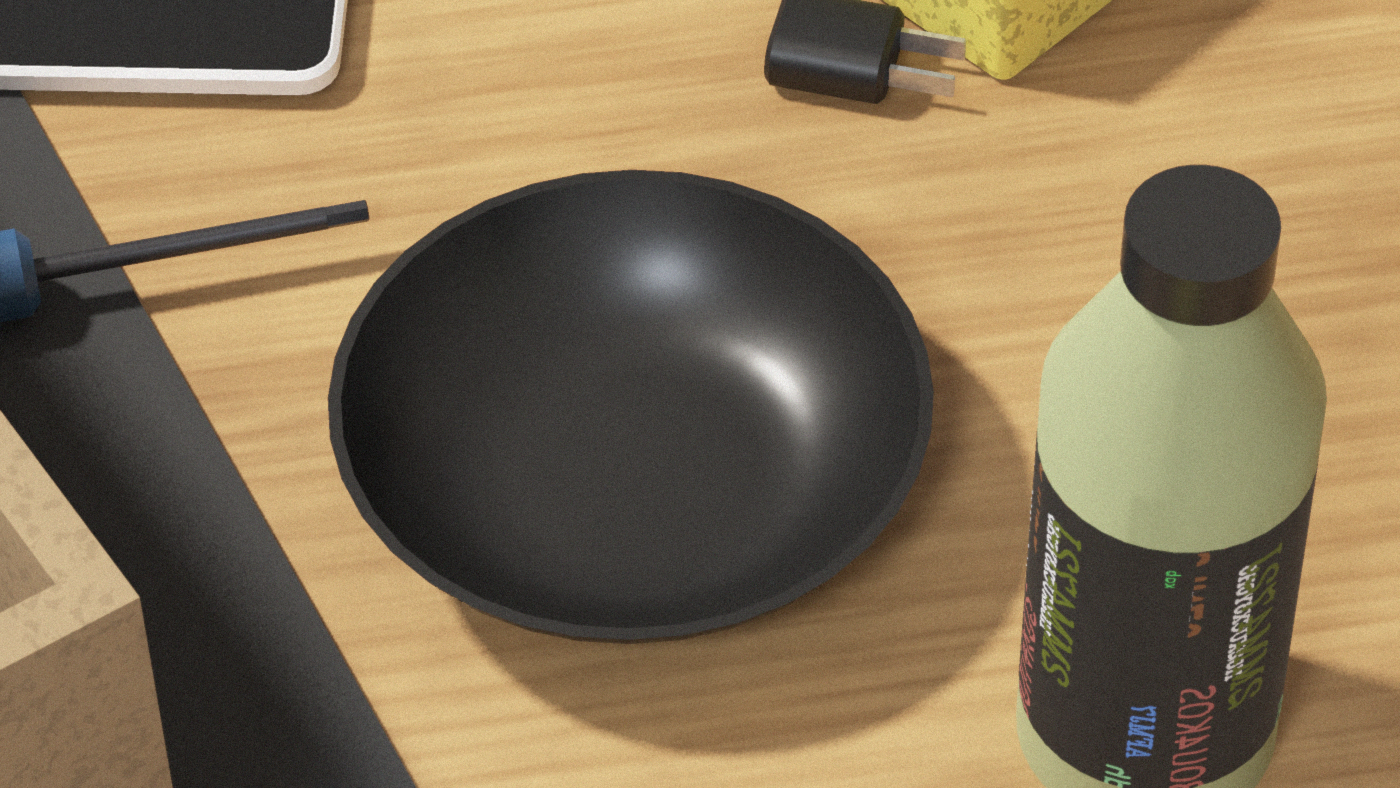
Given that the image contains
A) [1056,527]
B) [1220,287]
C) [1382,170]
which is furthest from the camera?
[1382,170]

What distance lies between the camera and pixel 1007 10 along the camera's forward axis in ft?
3.64

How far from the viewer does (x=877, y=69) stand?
43.90 inches

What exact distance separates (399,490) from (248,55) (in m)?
0.15

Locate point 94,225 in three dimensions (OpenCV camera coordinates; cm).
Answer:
(-14.5, -4.0, 110.1)

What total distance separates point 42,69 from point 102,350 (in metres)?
0.09

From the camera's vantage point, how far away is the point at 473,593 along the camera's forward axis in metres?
1.00

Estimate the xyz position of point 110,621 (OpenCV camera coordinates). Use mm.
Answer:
(-105, 41, 821)

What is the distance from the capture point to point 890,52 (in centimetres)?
111.9

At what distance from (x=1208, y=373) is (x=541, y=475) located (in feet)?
0.69

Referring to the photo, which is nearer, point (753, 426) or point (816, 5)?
point (753, 426)

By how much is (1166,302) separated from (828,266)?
191mm

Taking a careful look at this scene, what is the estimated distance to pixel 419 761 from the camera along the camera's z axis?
3.295 ft

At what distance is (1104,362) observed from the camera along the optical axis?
0.90 metres

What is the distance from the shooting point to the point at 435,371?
1058 millimetres

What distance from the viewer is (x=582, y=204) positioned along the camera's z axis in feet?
3.52

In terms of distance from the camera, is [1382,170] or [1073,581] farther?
[1382,170]
